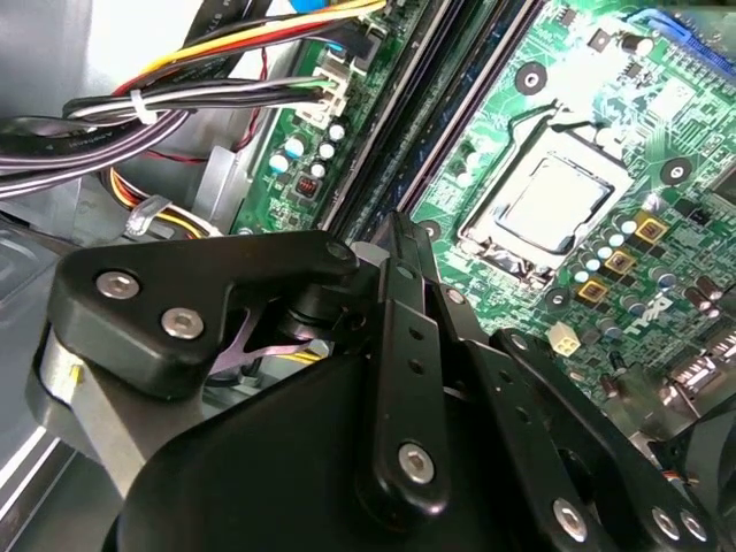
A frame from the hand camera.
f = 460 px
Checking: how far is point column 328, row 131 from point column 168, row 207 (inches)? Round it.
Roughly 3 in in a straight line.

At what distance from the camera does point column 689, row 31 appear (inches)? Round it.
Roughly 6 in from the viewpoint.

Find the depth of point column 458, row 124. [inches] Round it.
About 7 in from the camera.

How far into the scene is point column 146, row 169, counting from the camera (inches)? Round it.
Around 9 in.

the depth at point column 328, row 131 (inches)? Round it.
Maybe 7 in.

distance from point column 702, row 284 to point column 146, row 169 (inches)? Round it.
Estimated: 11 in.

What's the camera depth reading for point column 168, row 207 (inches)? Round it.
8 in, roughly.

What's the z-distance of point column 71, row 25 from the camera (inches)? Round it.
Roughly 7 in from the viewpoint.

